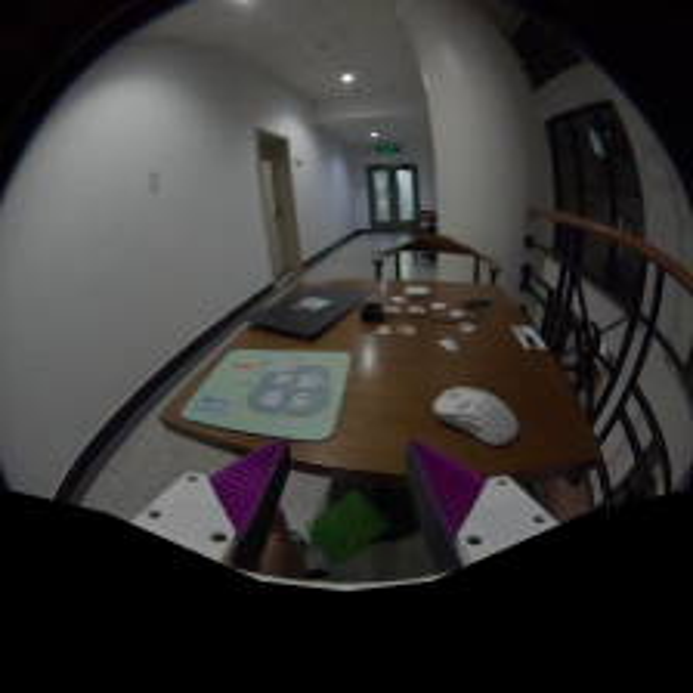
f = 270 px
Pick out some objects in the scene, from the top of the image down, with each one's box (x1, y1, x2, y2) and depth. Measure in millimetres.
wooden chair: [371, 235, 501, 285]; 1426 mm
black laptop: [248, 285, 371, 340]; 667 mm
small black box: [362, 303, 384, 322]; 615 mm
green mouse pad: [183, 350, 353, 442]; 418 mm
white computer mouse: [433, 387, 520, 446]; 296 mm
green plastic object: [306, 492, 390, 566]; 816 mm

